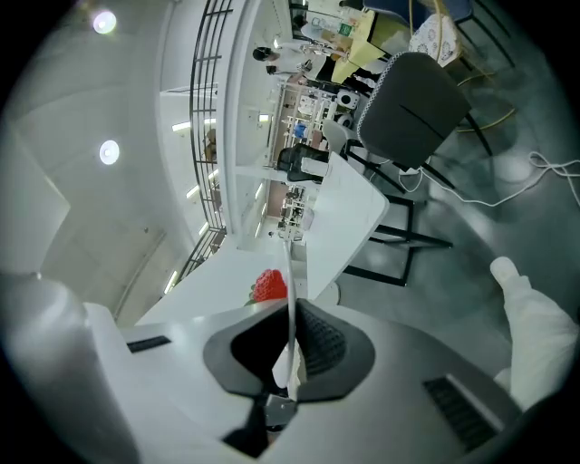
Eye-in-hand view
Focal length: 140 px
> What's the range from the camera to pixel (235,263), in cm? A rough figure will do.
238 cm
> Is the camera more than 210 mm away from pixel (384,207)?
yes
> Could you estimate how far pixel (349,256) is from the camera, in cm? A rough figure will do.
43 cm
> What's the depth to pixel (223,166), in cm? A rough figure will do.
307 cm
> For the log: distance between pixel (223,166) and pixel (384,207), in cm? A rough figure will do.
378 cm
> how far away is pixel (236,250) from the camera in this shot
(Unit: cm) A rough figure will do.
260 cm
